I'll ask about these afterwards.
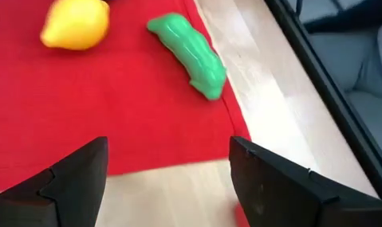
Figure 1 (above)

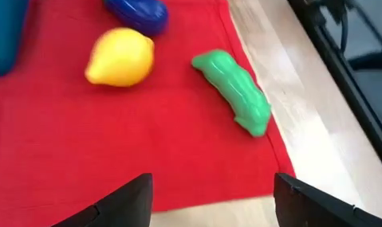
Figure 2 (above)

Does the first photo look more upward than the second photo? no
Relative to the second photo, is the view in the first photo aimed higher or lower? lower
